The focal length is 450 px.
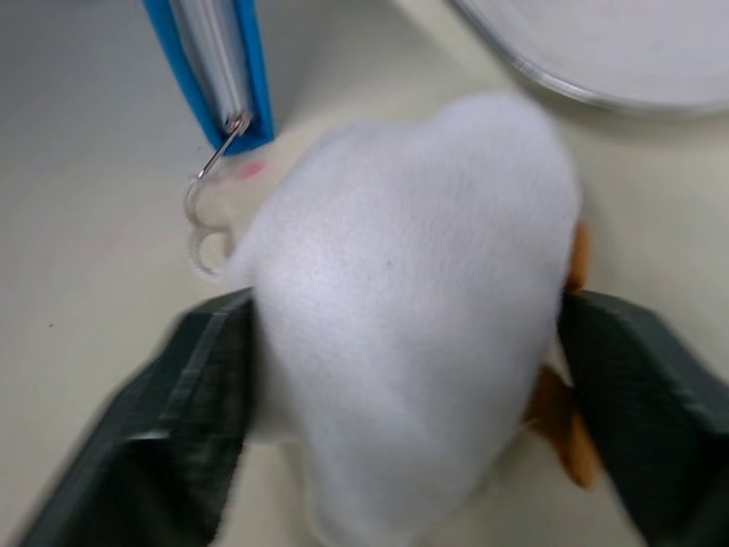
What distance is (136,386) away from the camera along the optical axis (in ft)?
0.20

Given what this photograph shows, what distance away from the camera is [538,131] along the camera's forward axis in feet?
0.29

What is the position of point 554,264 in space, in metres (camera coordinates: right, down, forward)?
(0.036, -0.001, 0.084)

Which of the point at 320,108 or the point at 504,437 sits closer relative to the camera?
the point at 504,437

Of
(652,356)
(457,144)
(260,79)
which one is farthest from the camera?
(260,79)

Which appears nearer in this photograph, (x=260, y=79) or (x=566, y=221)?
(x=566, y=221)

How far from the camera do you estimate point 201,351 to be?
2.59 inches

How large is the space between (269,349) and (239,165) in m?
0.07

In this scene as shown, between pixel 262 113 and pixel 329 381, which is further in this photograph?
pixel 262 113

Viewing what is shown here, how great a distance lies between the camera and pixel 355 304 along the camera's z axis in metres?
0.08

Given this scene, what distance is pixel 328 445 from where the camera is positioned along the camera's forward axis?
7.3cm

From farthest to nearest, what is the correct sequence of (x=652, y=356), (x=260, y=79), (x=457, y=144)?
(x=260, y=79) > (x=457, y=144) > (x=652, y=356)

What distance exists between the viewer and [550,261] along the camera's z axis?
83mm

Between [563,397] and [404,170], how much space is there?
0.05 metres

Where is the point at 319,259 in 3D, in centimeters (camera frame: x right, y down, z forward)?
(-0.8, -0.2, 8.1)

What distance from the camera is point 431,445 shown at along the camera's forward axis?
69mm

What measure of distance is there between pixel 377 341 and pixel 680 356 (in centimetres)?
4.5

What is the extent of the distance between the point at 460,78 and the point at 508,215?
8.2 cm

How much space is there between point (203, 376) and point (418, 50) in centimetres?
13.2

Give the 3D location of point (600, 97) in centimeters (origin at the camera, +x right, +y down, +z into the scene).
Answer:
(6.4, -4.7, 11.9)

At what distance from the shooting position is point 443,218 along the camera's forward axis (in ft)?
0.26

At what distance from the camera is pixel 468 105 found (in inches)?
3.59
